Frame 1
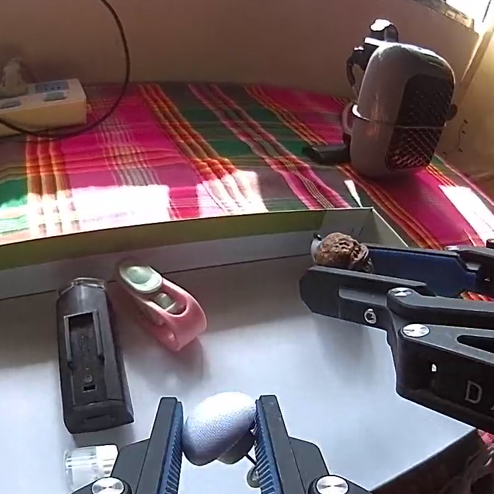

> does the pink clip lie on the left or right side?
Left.
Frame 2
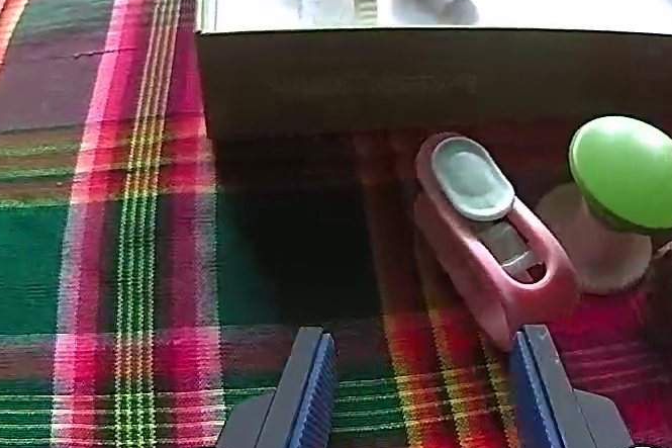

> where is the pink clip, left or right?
Right.
